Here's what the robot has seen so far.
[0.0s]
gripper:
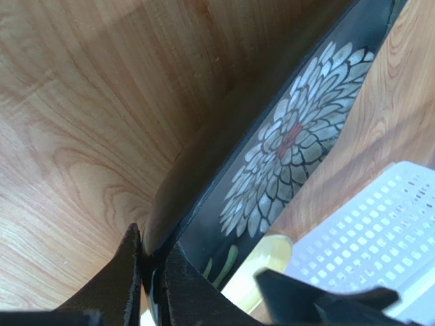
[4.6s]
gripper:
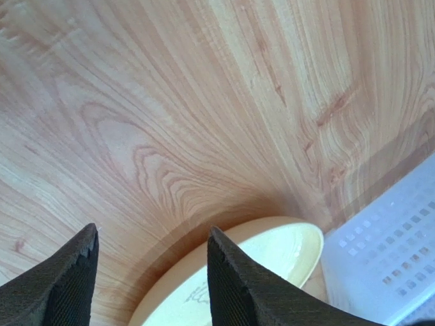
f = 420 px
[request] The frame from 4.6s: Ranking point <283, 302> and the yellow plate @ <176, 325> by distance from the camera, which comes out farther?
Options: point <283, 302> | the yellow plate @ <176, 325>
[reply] the yellow plate @ <176, 325>
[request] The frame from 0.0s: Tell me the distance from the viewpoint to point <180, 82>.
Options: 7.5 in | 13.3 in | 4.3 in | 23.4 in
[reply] 7.5 in
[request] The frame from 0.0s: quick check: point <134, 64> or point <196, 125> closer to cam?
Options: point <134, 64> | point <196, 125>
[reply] point <134, 64>
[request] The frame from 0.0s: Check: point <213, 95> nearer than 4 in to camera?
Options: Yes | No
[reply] No
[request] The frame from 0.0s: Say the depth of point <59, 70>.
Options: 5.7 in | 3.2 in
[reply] 5.7 in
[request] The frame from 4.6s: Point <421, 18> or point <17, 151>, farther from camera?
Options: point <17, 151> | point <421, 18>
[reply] point <421, 18>
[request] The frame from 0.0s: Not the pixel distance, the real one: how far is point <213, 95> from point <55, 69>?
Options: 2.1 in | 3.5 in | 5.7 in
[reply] 3.5 in
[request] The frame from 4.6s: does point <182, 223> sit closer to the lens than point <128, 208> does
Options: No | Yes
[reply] No
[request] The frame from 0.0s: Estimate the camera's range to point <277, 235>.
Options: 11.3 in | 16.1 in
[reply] 16.1 in
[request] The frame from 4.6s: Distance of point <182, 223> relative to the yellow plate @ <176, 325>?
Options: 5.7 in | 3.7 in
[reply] 5.7 in
